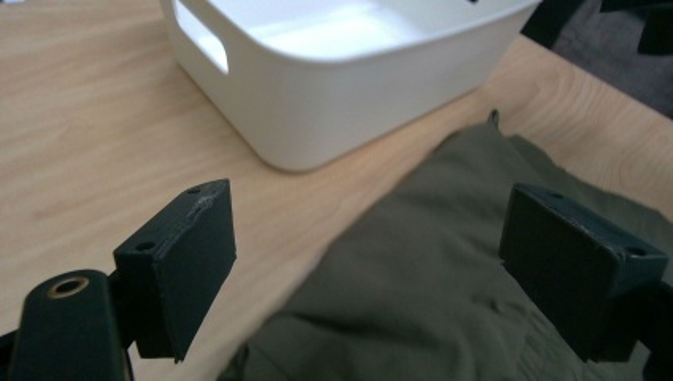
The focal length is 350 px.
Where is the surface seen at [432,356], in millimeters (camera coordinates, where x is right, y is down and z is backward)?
(41, 71, -146)

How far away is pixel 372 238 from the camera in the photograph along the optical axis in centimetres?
19.1

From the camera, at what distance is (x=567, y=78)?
0.39 metres

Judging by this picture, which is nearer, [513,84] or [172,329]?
[172,329]

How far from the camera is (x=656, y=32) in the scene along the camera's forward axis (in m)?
0.17

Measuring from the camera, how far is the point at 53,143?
0.22 metres

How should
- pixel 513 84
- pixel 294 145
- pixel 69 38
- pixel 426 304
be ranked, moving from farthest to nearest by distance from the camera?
1. pixel 513 84
2. pixel 69 38
3. pixel 294 145
4. pixel 426 304

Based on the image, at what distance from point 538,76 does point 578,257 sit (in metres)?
0.39

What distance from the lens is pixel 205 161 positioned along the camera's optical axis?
0.23 meters

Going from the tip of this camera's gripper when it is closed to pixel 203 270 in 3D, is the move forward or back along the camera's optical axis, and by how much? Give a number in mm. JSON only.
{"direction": "back", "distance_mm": 37}

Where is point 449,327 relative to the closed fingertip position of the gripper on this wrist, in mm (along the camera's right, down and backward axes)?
(42, 55, -43)

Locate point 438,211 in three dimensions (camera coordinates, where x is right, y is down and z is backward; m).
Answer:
(0.062, 0.013, -0.208)

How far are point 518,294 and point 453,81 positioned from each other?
17.7 centimetres

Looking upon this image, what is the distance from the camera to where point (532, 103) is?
1.140 ft

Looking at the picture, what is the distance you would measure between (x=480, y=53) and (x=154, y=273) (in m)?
0.29

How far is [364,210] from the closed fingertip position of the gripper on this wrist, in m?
0.12

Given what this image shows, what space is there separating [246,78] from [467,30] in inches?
5.68

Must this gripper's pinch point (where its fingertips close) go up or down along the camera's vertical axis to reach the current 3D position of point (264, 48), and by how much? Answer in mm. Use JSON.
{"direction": "up", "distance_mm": 75}

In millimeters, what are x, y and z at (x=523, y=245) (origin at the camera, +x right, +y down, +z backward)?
(47, 14, -86)

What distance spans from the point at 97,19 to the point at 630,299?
1.359ft

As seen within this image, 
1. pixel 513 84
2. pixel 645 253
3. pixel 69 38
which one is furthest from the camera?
pixel 513 84

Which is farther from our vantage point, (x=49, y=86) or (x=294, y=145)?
(x=49, y=86)

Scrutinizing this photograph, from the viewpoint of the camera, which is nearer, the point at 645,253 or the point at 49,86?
the point at 645,253

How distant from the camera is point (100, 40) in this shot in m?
0.30

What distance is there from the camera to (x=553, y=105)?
0.35 meters

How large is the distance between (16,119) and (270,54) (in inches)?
7.80

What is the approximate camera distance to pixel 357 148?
26.7 centimetres
